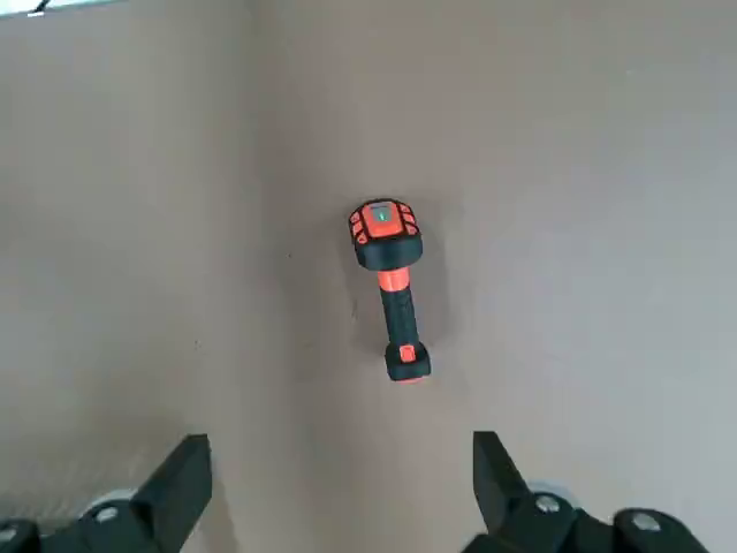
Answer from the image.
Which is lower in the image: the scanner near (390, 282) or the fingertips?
In the image, the fingertips appear lower than the scanner near (390, 282).
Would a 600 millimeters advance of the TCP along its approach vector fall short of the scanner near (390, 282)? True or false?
false
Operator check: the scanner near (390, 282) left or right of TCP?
Right, judging by the image.
